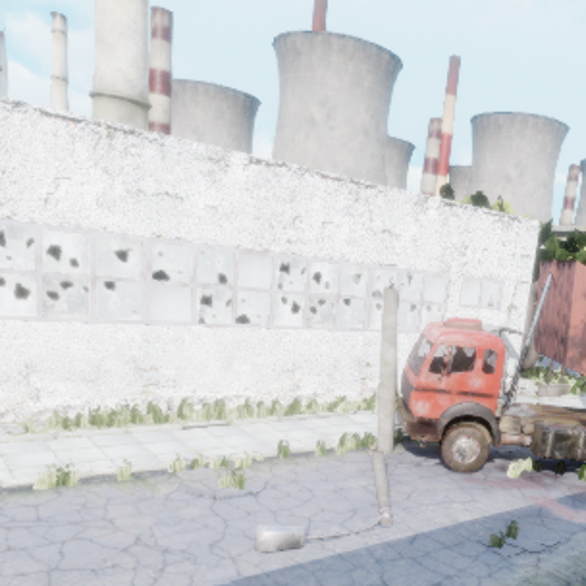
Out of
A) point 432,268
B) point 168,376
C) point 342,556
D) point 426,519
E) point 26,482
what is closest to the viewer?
point 342,556

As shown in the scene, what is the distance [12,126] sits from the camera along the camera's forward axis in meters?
17.6

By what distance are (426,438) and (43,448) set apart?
933 cm

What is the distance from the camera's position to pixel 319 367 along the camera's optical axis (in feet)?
73.7

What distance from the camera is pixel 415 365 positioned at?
1658cm

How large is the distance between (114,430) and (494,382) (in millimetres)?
10131

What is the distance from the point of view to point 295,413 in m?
20.3

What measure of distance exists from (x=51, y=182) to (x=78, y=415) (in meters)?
5.99

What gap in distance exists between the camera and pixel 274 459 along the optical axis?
52.0ft

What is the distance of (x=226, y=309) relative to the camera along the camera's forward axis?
27788mm

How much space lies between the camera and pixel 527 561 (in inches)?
410

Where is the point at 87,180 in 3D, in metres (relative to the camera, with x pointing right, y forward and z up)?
(-5.12, 18.47, 2.70)

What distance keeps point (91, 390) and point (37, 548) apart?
27.6 feet

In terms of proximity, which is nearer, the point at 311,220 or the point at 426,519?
the point at 426,519

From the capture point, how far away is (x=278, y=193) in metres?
21.2

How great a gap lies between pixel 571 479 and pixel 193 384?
1188 centimetres

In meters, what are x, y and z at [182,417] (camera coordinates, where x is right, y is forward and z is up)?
(-3.21, 19.07, -3.81)

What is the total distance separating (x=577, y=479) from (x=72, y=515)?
12.4 meters

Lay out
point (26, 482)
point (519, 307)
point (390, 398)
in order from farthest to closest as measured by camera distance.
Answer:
point (519, 307), point (390, 398), point (26, 482)

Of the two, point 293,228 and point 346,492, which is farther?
point 293,228

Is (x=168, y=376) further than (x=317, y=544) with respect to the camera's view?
Yes

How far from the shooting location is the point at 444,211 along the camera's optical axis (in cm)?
2469

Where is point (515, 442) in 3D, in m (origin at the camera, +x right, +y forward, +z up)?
(5.98, 15.54, -4.00)
